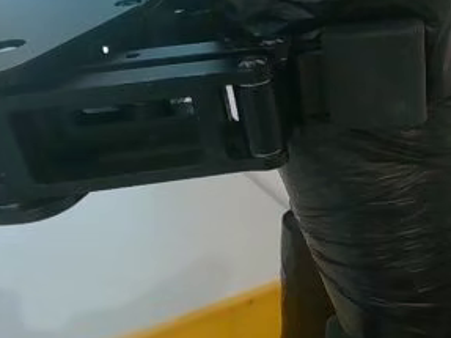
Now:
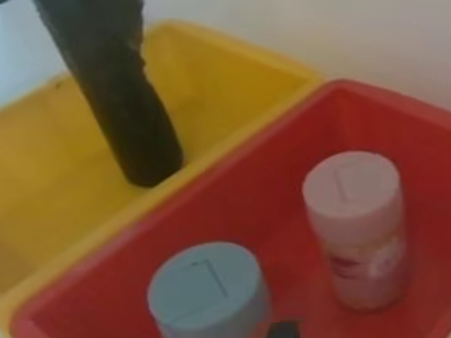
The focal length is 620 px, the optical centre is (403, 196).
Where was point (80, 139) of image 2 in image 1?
out of view
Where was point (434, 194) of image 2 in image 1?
out of view
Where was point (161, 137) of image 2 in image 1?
out of view
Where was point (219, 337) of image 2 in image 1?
out of view
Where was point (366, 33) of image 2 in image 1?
out of view
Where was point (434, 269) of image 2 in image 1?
out of view
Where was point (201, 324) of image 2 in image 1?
out of view
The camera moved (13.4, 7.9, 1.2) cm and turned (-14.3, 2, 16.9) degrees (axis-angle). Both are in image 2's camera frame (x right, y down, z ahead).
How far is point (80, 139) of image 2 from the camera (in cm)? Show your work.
Same point in image 1: out of view, so can't triangulate
Estimated depth ≈ 46.9 cm
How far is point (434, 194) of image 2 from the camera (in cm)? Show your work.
Same point in image 1: out of view, so can't triangulate
Estimated depth ≈ 40.8 cm
